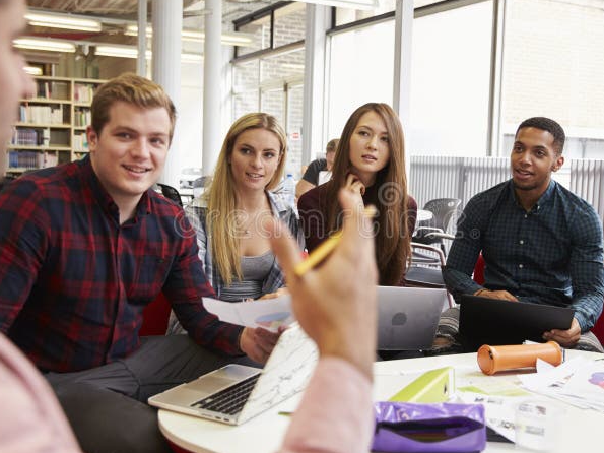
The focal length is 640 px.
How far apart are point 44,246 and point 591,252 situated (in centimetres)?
228

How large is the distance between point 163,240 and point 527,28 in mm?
5252

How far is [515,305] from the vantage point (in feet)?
7.24

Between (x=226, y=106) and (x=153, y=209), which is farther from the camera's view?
(x=226, y=106)

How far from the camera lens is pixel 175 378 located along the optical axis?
80.5 inches

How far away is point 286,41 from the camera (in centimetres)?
1050

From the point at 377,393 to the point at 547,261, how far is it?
159cm

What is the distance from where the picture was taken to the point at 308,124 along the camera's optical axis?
30.4 feet

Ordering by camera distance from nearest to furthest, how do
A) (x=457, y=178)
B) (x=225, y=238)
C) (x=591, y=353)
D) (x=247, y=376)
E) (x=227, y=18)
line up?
1. (x=247, y=376)
2. (x=591, y=353)
3. (x=225, y=238)
4. (x=457, y=178)
5. (x=227, y=18)

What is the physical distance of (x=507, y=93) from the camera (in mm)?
6368

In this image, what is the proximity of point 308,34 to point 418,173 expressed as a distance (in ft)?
10.3

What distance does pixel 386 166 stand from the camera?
317 cm

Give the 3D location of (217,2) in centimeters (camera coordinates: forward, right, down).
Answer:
(920, -121, -321)

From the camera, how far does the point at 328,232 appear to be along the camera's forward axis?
10.1 feet

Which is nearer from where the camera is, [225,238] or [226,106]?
[225,238]

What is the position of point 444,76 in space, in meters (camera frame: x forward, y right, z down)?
(7.25, 1.62, -1.71)

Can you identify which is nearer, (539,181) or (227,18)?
(539,181)

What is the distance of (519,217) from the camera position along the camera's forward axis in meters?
3.02

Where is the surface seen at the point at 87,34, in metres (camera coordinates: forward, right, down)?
(11.78, -3.89, -3.50)

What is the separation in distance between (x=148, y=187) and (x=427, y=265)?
4.13 m

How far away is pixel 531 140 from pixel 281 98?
27.4 ft

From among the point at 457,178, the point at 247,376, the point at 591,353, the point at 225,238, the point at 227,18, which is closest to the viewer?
the point at 247,376

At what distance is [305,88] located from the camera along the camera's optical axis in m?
9.35
